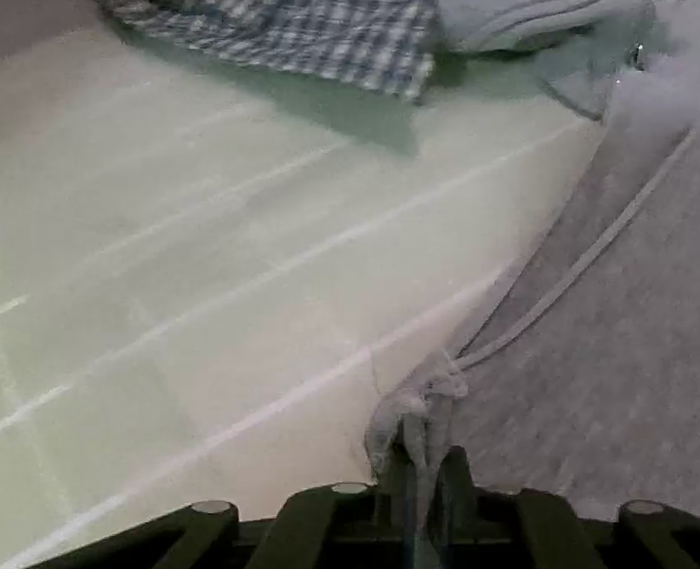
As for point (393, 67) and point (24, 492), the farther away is point (393, 67).
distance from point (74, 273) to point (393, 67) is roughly 5.1 inches
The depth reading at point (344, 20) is 9.5 inches.
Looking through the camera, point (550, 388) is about 6.9 inches away.
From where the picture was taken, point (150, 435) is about 6.6 inches away.
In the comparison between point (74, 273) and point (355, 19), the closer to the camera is point (74, 273).
